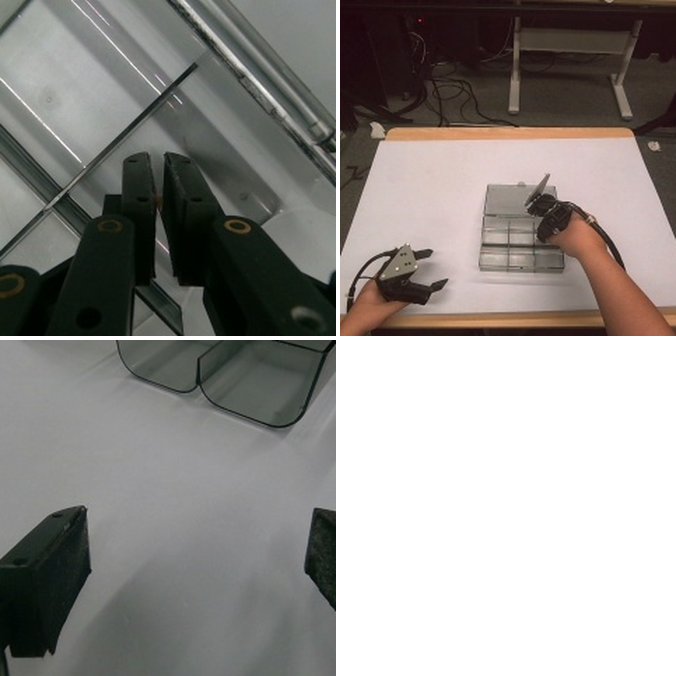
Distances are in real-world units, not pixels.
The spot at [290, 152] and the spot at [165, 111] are 4.7 centimetres apart.
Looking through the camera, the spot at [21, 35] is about 10.2 centimetres away.
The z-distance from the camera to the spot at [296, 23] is 10.7 centimetres.
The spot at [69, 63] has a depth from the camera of 10.4 centimetres.
